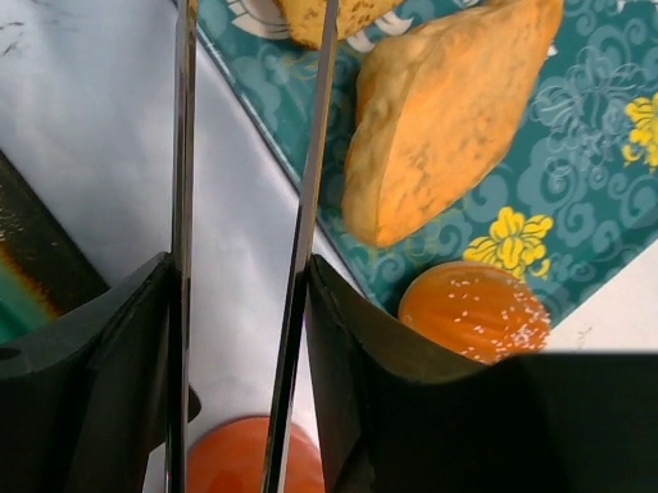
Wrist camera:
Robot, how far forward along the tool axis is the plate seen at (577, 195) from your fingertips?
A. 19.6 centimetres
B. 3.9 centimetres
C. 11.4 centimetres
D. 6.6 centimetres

C.

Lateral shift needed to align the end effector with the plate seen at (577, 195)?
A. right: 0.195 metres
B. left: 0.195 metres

A.

